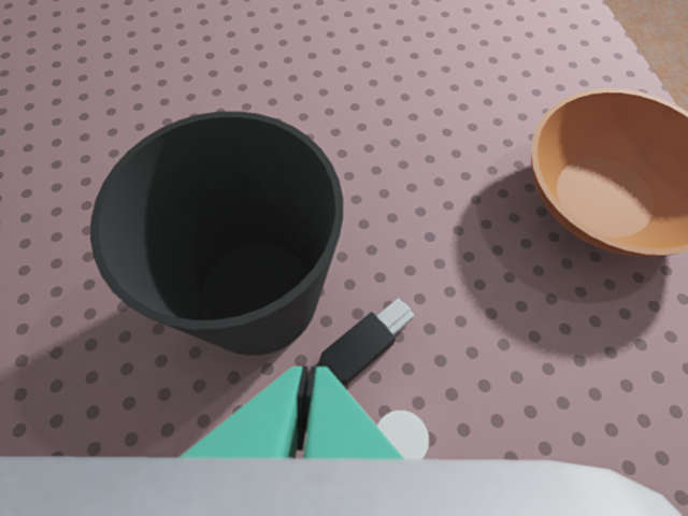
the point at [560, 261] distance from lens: 10 inches.
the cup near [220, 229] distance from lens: 10 inches.
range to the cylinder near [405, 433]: 8 inches.
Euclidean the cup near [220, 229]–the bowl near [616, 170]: 9 inches.
